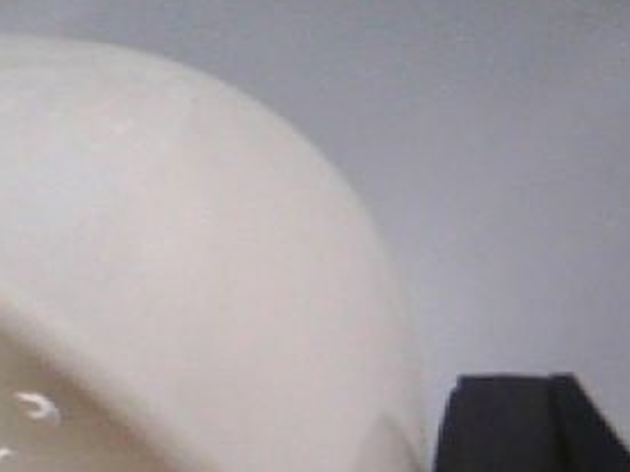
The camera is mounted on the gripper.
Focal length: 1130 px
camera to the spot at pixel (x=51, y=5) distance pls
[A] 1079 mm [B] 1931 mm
B
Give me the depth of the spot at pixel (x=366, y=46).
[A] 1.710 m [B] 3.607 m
A
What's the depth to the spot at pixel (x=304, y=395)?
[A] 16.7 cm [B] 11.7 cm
B
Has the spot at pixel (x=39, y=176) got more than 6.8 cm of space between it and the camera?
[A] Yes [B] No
A
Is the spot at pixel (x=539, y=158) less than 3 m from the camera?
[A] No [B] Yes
B
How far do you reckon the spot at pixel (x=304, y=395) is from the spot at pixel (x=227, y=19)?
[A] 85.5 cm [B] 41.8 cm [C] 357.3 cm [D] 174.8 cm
D
